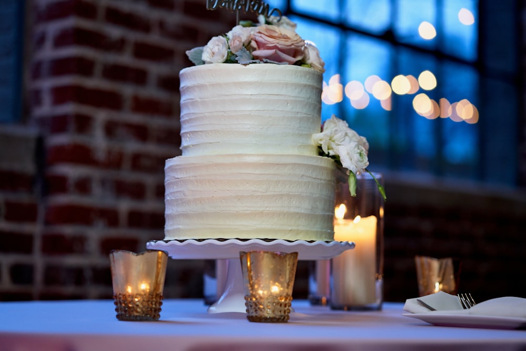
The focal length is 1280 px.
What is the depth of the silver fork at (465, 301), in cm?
181.2
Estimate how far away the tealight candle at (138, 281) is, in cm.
167.2
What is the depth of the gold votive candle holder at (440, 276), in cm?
208.1
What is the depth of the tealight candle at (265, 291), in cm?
164.7
